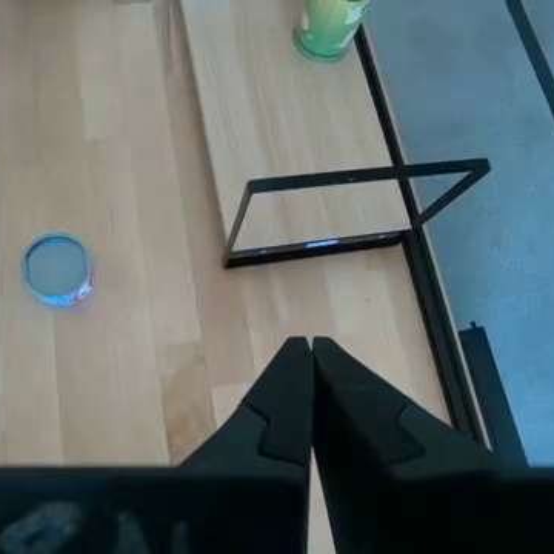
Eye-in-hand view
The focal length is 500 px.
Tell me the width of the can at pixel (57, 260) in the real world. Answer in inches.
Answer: About 2.6 in
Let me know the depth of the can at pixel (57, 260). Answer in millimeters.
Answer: About 480 mm
